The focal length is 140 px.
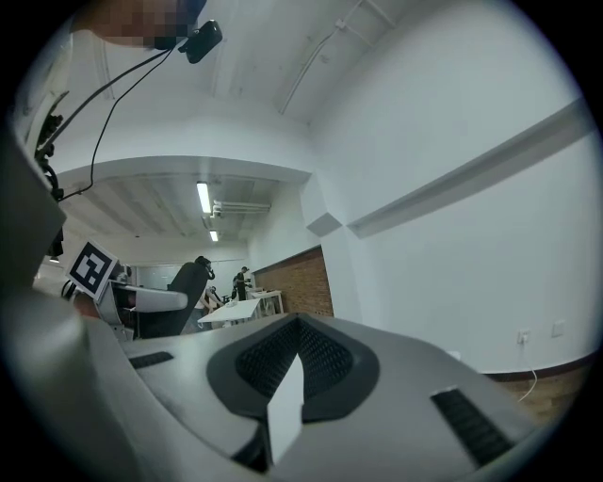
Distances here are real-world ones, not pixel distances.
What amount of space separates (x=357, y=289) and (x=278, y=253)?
77.96 inches

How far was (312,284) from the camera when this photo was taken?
2.045m

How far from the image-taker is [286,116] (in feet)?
4.942

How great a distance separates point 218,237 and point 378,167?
5458 millimetres

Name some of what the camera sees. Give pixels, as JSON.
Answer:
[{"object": "held case", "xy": [192, 275]}]

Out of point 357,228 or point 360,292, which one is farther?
point 357,228

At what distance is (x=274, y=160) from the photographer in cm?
125.3

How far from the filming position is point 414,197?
2.917 ft

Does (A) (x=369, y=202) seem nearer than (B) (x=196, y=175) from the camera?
Yes

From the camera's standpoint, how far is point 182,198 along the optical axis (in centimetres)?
268.5

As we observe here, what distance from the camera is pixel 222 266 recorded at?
5185 millimetres

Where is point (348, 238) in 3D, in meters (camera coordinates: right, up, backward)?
(0.430, 0.007, -1.287)

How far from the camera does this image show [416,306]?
2.866 feet

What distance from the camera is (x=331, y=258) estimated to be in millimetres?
1455

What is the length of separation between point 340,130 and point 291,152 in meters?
0.570

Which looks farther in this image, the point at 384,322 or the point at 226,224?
the point at 226,224

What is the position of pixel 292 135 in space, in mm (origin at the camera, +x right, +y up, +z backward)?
(-111, 1241, -1468)

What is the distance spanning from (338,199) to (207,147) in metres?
1.289
